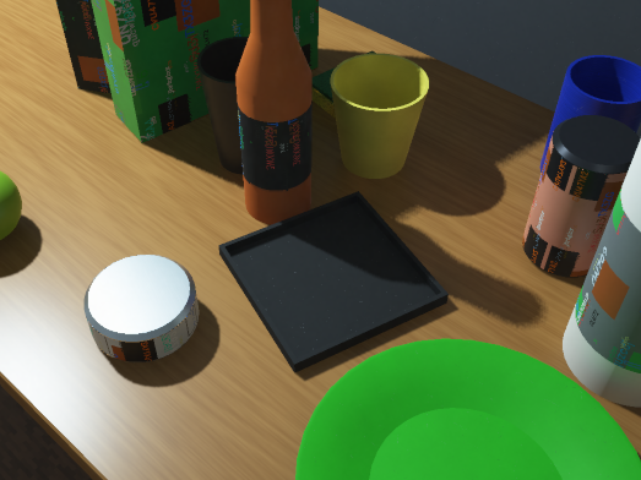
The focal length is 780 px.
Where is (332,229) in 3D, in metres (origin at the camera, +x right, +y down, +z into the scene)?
(0.010, -0.009, 0.681)

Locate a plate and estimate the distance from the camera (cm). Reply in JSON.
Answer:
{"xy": [471, 475], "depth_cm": 52.7}

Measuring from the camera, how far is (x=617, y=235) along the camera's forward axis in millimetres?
496

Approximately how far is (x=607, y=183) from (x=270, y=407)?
29.1 cm

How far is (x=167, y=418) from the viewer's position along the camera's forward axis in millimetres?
555

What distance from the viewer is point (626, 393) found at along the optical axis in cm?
56.0

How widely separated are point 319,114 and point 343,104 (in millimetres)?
129

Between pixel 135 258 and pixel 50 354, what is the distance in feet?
0.316

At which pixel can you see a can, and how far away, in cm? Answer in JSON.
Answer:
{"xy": [577, 192], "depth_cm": 58.2}

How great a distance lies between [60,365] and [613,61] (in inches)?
20.68

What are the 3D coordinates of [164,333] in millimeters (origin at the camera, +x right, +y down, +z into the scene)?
(-114, 69, 568)

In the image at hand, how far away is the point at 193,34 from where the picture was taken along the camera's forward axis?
2.361 ft

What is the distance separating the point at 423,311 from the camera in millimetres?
620

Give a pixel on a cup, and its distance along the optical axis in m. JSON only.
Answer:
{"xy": [371, 129], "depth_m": 0.675}

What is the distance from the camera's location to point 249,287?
24.56 inches

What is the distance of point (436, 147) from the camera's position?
2.501 feet

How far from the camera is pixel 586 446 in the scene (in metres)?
0.534
